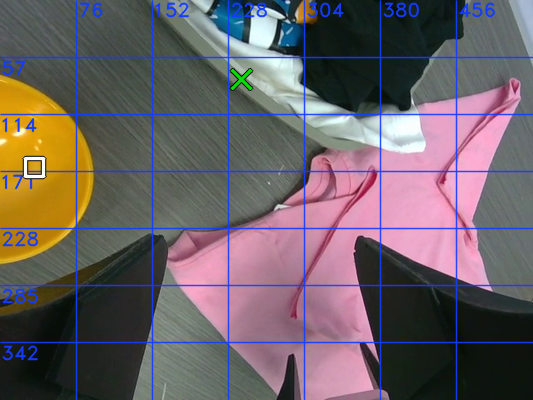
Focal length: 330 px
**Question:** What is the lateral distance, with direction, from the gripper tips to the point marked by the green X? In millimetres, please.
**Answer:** left: 14

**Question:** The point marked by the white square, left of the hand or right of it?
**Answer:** left

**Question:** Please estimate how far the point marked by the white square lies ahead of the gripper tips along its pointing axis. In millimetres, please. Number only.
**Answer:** 87

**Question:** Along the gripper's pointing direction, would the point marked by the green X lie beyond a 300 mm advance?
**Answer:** no

